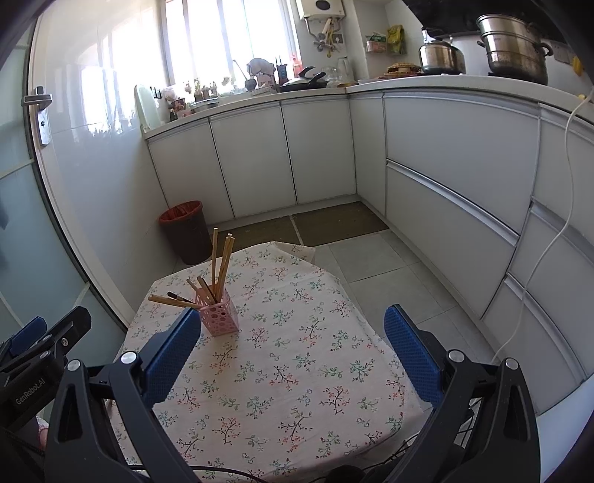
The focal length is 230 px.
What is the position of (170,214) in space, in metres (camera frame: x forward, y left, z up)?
(1.186, 0.710, 0.181)

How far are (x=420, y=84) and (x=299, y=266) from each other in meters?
0.717

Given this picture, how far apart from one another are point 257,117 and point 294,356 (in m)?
1.158

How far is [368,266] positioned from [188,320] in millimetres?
970

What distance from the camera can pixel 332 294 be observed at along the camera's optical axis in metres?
0.544

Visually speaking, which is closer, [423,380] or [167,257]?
[423,380]

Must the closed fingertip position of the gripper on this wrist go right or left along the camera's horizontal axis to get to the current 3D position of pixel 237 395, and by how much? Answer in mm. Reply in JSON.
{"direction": "left", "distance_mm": 107}

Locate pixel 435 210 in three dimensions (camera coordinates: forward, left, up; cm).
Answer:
(71.4, -51.9, 12.9)

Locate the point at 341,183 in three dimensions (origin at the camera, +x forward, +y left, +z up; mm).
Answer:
(1403, -310, 396)

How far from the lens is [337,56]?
4.371ft

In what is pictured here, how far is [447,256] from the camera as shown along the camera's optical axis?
2.296ft

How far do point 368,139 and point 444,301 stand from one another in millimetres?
870

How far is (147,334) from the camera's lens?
0.503 meters

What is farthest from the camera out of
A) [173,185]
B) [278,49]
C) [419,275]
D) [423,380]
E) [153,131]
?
[278,49]

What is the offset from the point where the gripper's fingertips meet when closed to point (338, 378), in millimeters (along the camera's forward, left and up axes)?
(235, -82, -207)

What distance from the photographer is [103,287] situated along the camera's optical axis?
18.60 inches

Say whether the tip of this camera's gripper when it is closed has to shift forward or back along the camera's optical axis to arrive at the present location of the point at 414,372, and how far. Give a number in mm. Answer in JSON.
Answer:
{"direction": "back", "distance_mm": 53}

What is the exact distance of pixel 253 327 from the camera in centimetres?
49.7

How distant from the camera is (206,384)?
38.1cm

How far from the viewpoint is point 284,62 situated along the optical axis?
54.65 inches

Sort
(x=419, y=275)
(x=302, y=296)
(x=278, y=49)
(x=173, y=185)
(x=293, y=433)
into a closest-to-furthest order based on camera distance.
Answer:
(x=293, y=433)
(x=302, y=296)
(x=419, y=275)
(x=173, y=185)
(x=278, y=49)

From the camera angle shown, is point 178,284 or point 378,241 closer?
point 178,284

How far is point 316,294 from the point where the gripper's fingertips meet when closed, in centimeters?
43.5

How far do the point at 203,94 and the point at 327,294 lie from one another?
1.742 meters

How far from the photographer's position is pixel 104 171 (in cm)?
65.9

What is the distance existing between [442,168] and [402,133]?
0.828ft

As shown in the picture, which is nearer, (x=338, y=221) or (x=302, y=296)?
(x=302, y=296)
